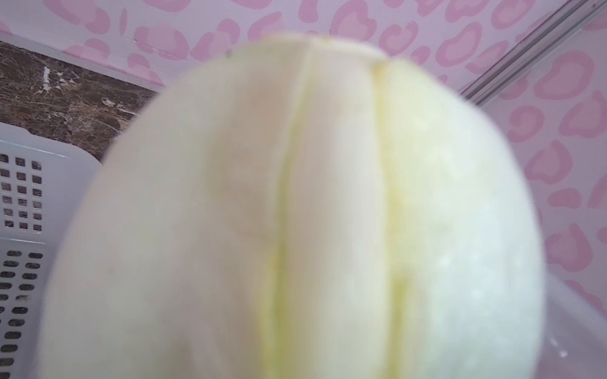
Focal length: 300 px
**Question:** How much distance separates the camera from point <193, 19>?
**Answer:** 42.6 centimetres

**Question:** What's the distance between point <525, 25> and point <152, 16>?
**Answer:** 58.1 centimetres

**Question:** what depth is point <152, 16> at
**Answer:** 41.0 centimetres

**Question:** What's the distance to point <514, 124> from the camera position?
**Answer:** 59.4 centimetres

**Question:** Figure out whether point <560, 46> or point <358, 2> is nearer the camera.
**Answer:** point <358, 2>

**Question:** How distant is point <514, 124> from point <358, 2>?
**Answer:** 35.0 centimetres

